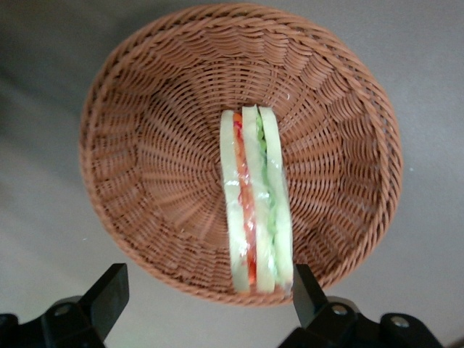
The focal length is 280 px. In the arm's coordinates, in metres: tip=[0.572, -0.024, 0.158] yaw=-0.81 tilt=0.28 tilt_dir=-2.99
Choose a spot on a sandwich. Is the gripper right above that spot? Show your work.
Sandwich: at (255, 203)
Where the gripper would land: (230, 216)
Gap right in the image ≈ 0.019 m
Gap up in the image ≈ 0.010 m
Image right, in the arm's axes = (cos(yaw), sin(yaw)) = (cos(-0.81), sin(-0.81)) = (0.689, -0.724)
Image up, in the arm's axes = (-sin(yaw), cos(yaw)) = (0.724, 0.689)
Move = gap right × image right + gap up × image up = 0.019 × (0.689, -0.724) + 0.010 × (0.724, 0.689) = (0.020, -0.007) m
New position = tip + move = (0.572, -0.024) + (0.020, -0.007) = (0.592, -0.031) m
Length of the move = √(0.020² + (-0.007)²) = 0.021 m
Lined up (within 0.02 m)? 0.021 ≥ 0.02, so no
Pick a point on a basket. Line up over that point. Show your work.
Basket: at (152, 159)
Where the gripper would land: (230, 216)
Gap right in the image ≈ -0.100 m
Gap up in the image ≈ 0.012 m
Image right, in the arm's axes = (cos(yaw), sin(yaw)) = (cos(-0.81), sin(-0.81)) = (0.689, -0.724)
Image up, in the arm's axes = (-sin(yaw), cos(yaw)) = (0.724, 0.689)
Move = gap right × image right + gap up × image up = -0.100 × (0.689, -0.724) + 0.012 × (0.724, 0.689) = (-0.060, 0.081) m
New position = tip + move = (0.572, -0.024) + (-0.060, 0.081) = (0.512, 0.057) m
Length of the move = √((-0.060)² + 0.081²) = 0.101 m
Lined up to begin with (within 0.02 m)? 0.101 ≥ 0.02, so no
